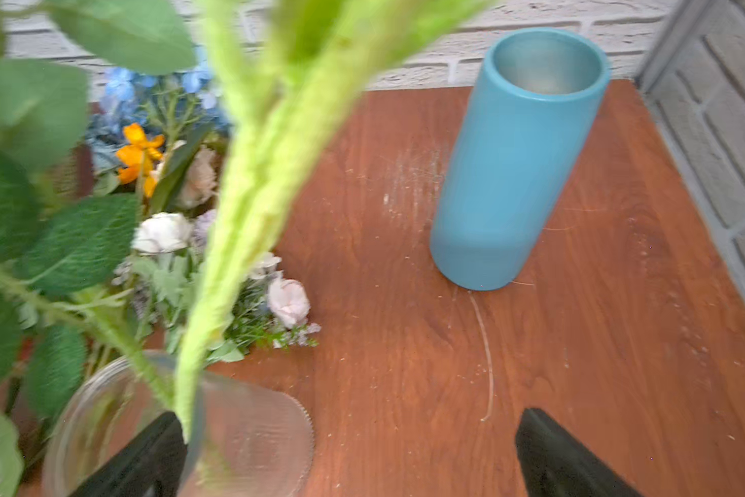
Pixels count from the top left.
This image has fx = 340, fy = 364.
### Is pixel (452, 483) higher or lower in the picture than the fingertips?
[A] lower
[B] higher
A

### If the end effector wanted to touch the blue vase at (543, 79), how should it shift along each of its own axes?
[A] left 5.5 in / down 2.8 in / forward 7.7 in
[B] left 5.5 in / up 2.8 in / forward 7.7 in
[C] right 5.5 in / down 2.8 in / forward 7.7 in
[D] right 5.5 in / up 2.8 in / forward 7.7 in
D

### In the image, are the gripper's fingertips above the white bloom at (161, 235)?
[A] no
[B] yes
A

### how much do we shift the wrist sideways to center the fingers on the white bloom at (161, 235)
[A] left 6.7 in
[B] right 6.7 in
A

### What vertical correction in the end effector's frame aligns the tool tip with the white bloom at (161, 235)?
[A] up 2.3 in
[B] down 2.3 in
B

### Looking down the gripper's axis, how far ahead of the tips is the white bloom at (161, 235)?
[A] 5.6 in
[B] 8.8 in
B

